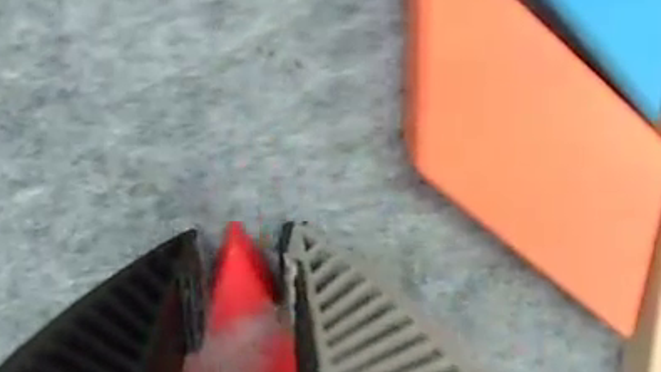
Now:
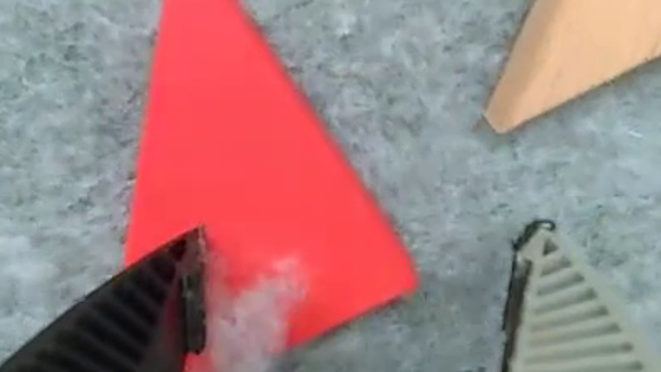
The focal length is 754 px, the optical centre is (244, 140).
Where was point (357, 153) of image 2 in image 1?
out of view
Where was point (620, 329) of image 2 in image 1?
on the gripper
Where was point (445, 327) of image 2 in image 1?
out of view
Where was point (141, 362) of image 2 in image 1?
on the gripper
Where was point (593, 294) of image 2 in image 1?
on the gripper
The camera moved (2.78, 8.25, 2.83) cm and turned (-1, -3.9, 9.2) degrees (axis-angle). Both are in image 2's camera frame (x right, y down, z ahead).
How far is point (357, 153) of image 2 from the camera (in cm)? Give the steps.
Match in image 1: out of view, so can't triangulate
Estimated depth ≈ 12.0 cm
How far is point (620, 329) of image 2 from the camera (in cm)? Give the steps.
Match in image 1: it moves with the camera, so can't triangulate
Estimated depth ≈ 9.6 cm
